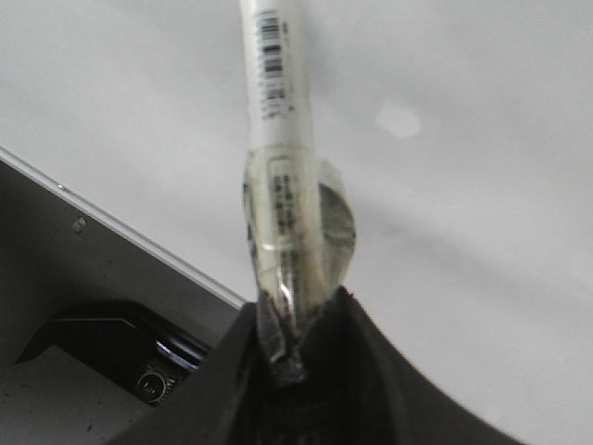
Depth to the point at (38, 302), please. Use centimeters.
It's 103.4 cm away.
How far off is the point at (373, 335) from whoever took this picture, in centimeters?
Looks like 9.0 cm.
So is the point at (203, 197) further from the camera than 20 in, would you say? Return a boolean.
false
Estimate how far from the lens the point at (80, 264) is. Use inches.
Depth: 41.3 in.
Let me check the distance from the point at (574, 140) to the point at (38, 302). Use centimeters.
I'd say 113.2 cm.
